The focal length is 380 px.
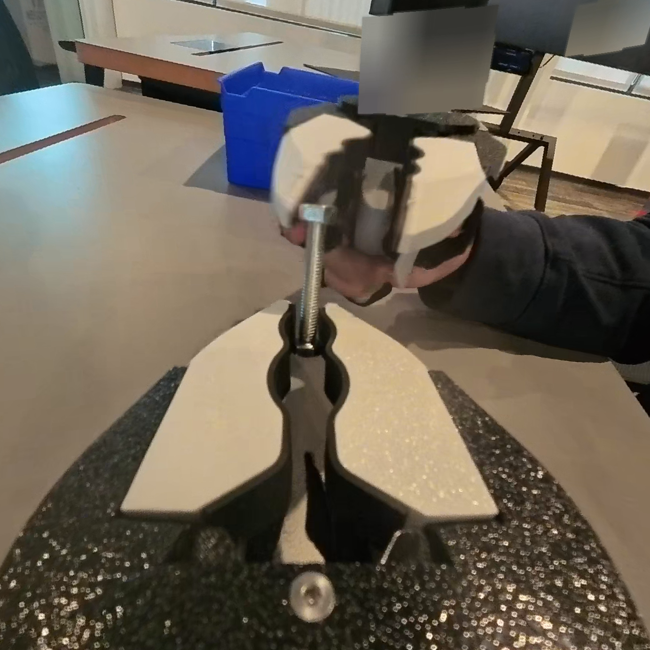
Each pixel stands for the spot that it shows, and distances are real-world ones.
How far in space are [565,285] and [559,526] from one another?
0.266 m

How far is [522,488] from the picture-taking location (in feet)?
0.226

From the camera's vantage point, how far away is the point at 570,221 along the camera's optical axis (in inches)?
12.04

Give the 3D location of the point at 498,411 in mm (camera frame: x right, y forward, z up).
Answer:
(107, 240, -54)

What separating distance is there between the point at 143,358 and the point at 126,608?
0.624 ft

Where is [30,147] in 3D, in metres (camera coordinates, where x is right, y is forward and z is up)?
(-0.340, 0.424, 0.203)

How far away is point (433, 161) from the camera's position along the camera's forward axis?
0.142 metres

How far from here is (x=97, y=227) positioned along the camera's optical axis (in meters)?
0.318

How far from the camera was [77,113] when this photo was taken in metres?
0.550

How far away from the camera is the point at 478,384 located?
25.6 cm

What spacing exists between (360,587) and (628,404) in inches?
11.77

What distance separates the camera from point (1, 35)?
3.159 ft

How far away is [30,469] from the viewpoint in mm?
157

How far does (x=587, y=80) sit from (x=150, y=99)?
4.009 m

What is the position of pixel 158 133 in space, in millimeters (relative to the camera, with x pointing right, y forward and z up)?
(-245, 549, 279)

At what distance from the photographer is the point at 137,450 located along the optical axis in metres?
0.071

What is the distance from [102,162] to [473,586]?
1.706 ft
